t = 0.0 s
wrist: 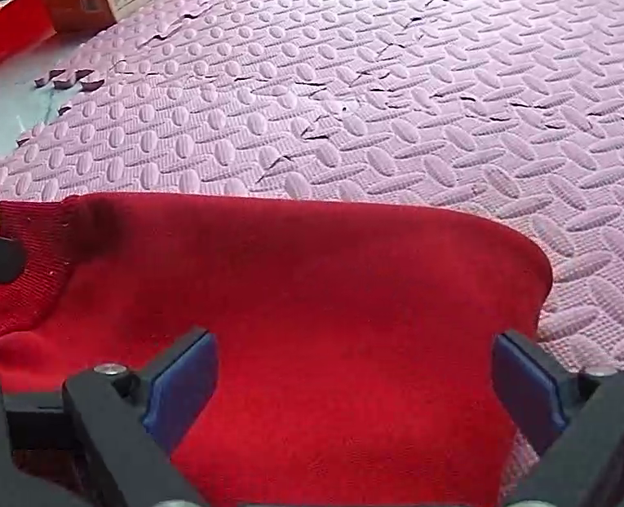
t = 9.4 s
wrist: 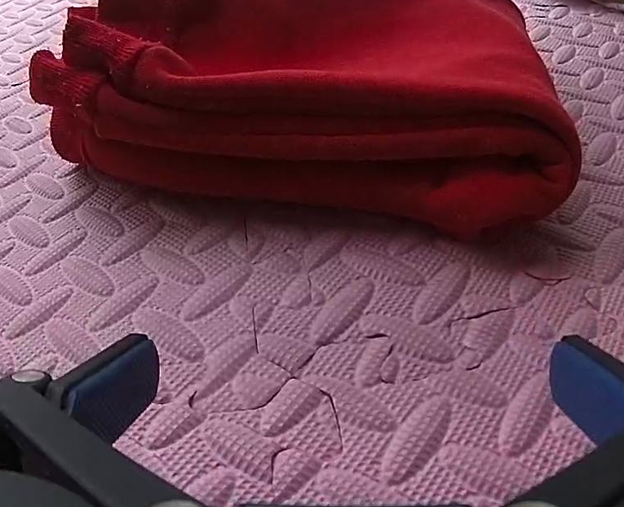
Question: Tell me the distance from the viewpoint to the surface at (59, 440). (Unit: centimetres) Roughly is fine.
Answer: 7 cm

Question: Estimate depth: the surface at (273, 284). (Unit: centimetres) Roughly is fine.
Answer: 24 cm

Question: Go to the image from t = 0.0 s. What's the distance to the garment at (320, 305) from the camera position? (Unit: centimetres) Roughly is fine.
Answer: 22 cm

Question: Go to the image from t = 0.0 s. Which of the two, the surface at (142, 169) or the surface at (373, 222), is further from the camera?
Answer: the surface at (142, 169)

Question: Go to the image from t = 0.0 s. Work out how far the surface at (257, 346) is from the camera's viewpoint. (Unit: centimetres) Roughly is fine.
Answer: 22 cm

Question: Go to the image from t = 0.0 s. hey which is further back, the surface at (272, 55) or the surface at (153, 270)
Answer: the surface at (272, 55)

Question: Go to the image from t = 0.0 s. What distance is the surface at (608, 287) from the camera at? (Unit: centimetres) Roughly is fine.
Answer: 26 cm

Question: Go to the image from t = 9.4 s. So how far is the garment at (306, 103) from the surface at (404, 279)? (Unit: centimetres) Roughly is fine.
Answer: 8 cm

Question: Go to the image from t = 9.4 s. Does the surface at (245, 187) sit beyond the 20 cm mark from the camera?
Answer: yes

